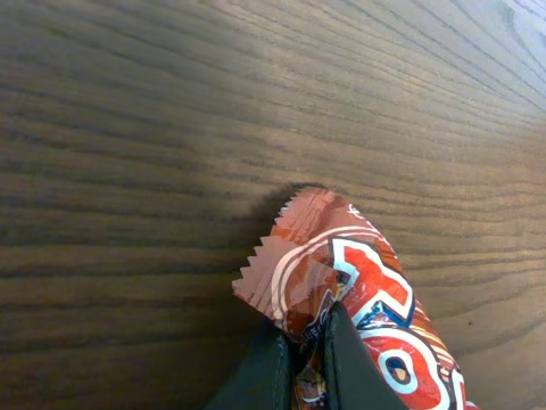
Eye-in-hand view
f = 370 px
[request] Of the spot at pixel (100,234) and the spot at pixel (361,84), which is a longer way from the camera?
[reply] spot at pixel (361,84)
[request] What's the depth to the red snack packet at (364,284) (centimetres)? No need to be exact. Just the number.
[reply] 9
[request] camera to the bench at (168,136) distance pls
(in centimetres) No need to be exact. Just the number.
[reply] 10
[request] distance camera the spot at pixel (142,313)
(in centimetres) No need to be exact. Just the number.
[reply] 9
